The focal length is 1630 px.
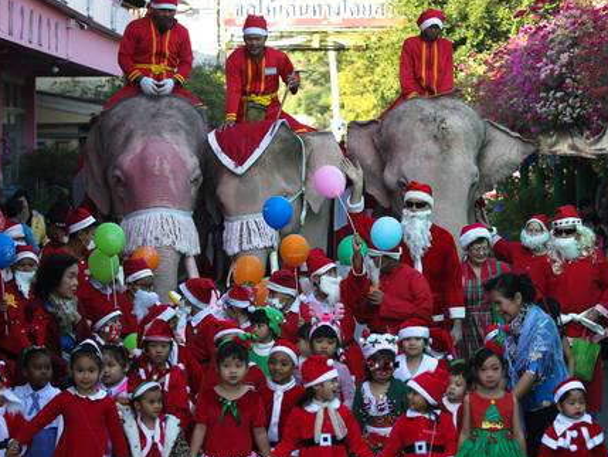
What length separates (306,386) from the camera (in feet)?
29.9

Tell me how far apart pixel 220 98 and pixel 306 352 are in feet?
114

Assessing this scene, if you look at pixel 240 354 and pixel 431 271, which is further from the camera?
pixel 431 271

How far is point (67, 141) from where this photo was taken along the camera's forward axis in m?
43.5

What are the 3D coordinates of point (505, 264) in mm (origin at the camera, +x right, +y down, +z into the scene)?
(1509, 271, 12273)

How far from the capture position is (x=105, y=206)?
13.3 m

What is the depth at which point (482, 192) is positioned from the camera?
569 inches

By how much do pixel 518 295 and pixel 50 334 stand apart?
292 centimetres

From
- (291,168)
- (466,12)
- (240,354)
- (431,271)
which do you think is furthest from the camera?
(466,12)

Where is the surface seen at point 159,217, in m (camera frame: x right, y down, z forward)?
(-1.09, -0.08, 12.28)

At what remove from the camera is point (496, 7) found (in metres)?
35.0

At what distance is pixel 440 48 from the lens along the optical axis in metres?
14.6

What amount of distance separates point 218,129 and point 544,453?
520 cm

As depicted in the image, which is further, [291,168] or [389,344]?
[291,168]

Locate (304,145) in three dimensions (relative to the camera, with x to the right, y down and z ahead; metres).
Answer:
(0.00, -0.68, 13.46)

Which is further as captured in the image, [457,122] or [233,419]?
[457,122]

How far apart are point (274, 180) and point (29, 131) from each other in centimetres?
2191

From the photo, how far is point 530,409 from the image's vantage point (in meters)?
10.1

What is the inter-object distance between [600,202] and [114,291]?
53.8ft

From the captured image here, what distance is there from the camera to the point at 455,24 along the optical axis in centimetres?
3554

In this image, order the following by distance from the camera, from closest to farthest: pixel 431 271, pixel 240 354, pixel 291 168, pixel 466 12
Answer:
pixel 240 354
pixel 431 271
pixel 291 168
pixel 466 12

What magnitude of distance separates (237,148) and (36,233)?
425cm

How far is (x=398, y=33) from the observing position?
135 ft
